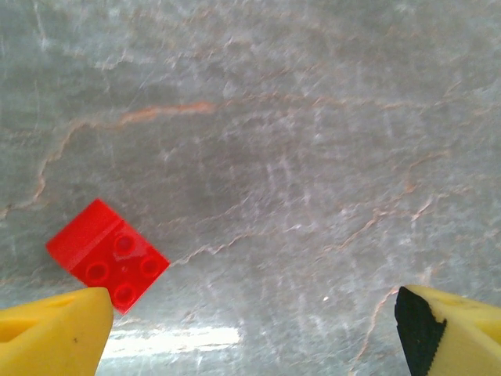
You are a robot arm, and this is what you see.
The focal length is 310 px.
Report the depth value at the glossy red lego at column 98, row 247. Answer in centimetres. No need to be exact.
It's roughly 14 cm from the lens.
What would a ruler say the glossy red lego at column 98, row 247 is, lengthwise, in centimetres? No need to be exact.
5 cm end to end.
